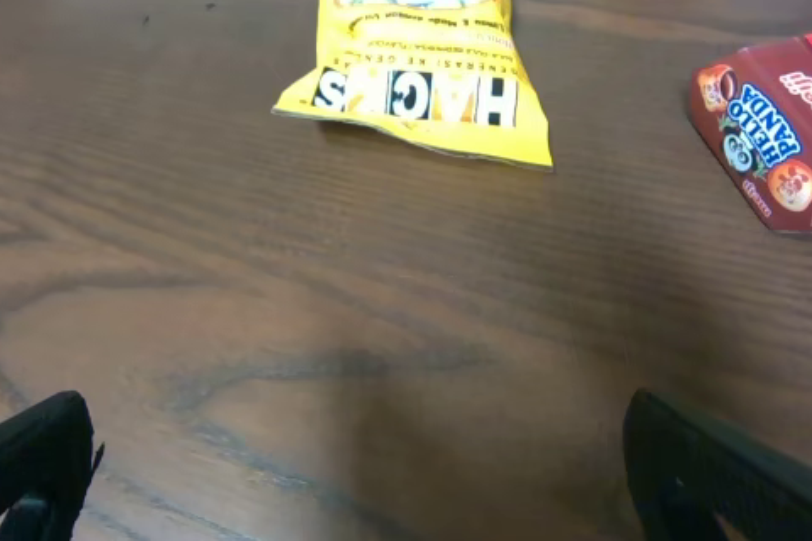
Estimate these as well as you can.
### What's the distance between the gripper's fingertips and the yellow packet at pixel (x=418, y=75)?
6.7 in in a straight line.

